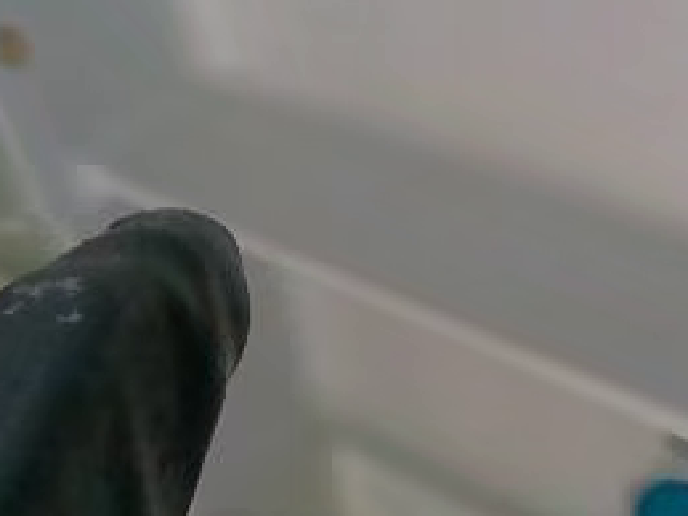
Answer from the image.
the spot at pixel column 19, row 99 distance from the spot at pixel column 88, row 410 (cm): 33.9
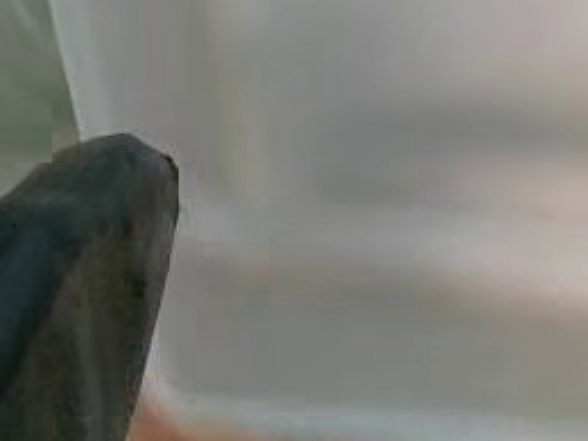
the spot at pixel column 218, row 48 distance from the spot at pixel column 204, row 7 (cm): 2.0
